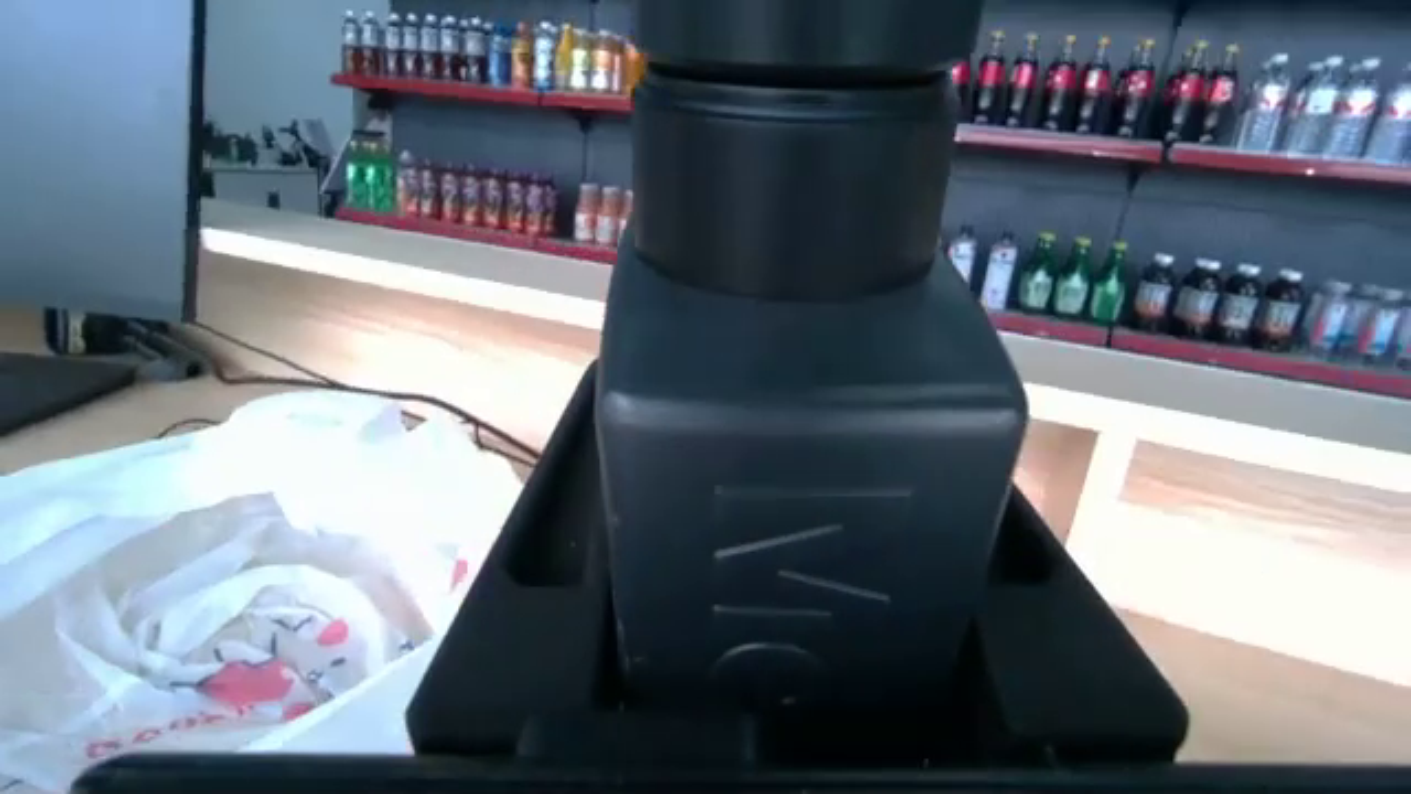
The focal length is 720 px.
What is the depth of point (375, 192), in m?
2.159
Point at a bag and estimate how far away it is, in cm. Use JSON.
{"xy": [237, 559], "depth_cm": 38.2}
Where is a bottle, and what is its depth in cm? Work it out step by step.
Pixel: (1094, 100)
Edge pixels: (1093, 54), (1093, 133)
Size in pixels = 133 - 54 = 79 px
Physical size ~ 17.8 cm
Distance from the camera = focal length * physical size / size in pixels = 720 * 17.8 / 79 = 162.2 cm
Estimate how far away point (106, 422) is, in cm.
61.5
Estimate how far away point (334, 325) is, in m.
0.685
